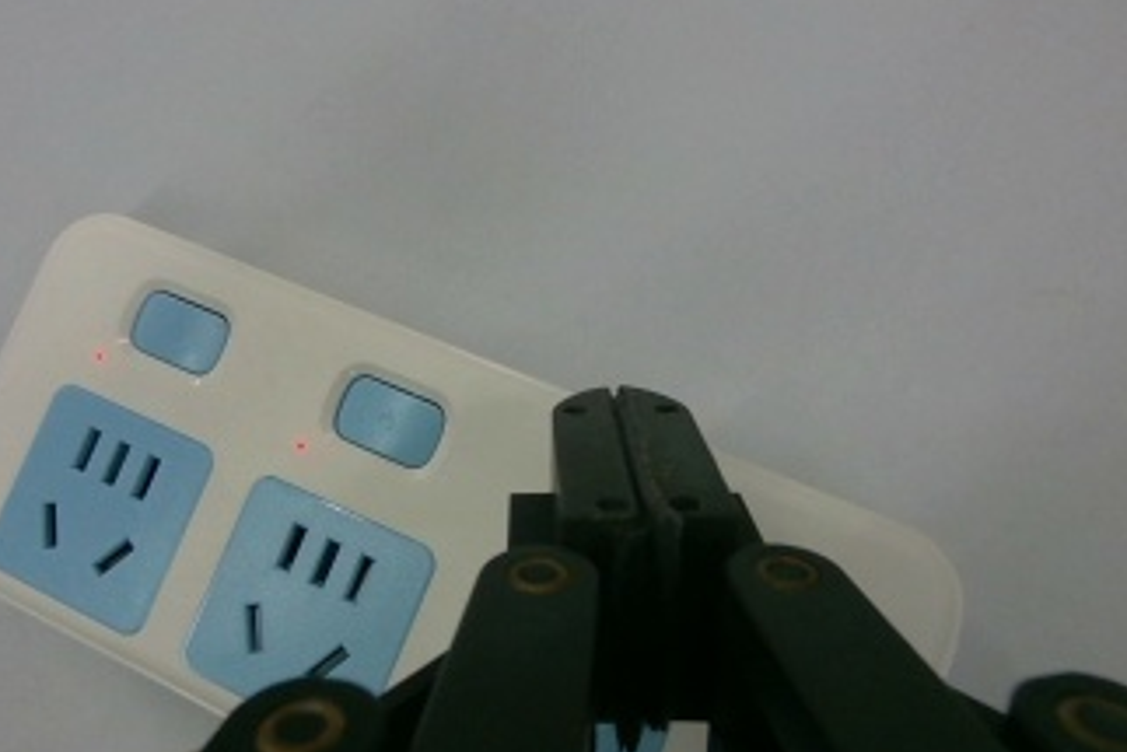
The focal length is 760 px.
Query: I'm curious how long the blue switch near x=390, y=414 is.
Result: 0.7in
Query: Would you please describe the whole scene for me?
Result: A white power strip with light blue sockets and switches lies at an angle on a plain, pale grey surface. Small red lights glow beside the two visible switches. A dark gripper with its jaws closed reaches in from the bottom and hides part of the strip.
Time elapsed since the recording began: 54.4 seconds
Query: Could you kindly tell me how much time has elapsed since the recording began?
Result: 54.4 seconds have elapsed since the recording began.
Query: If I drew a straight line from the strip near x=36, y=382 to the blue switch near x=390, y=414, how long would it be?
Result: 2.7in
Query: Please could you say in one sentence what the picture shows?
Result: The picture shows a black gripper in front of a white power strip with light blue sockets and switches on a pale grey surface.
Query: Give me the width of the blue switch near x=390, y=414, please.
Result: 0.5in
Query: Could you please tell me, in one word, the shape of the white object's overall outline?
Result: Rectangular
